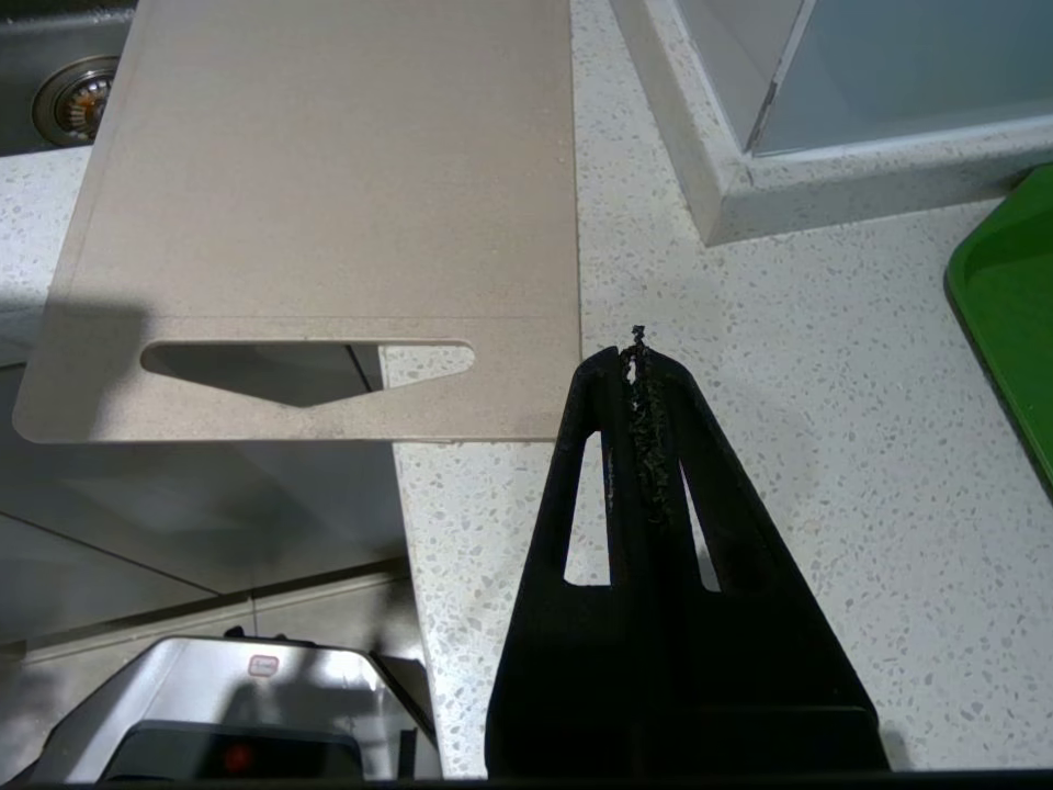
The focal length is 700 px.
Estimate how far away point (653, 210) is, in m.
0.362
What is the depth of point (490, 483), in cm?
29.5
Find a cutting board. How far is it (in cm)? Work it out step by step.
Pixel: (328, 193)
Edges: (71, 221), (575, 221)
Size in pixels = 575 − 71 = 504 px
Real size ≈ 24.9 cm
Depth = focal length × real size / size in pixels = 700 × 24.9 / 504 = 34.6 cm
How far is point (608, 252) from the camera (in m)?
0.350
